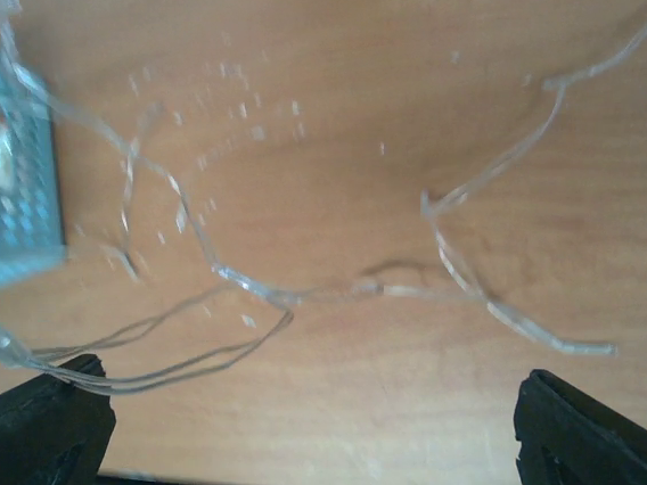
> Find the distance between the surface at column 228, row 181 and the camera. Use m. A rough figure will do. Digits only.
0.35
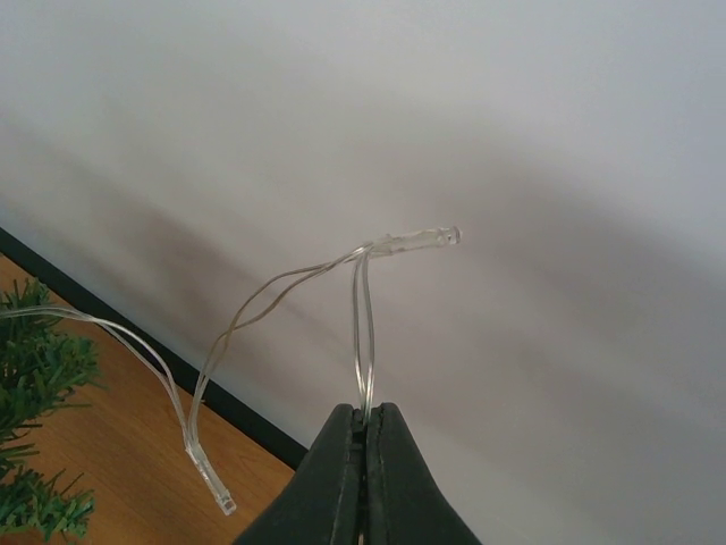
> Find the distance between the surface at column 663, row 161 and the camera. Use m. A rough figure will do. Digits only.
0.17
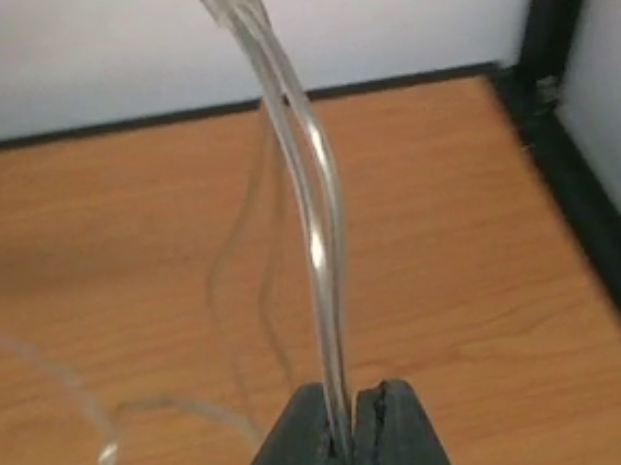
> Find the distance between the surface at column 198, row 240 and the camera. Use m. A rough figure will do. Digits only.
0.47
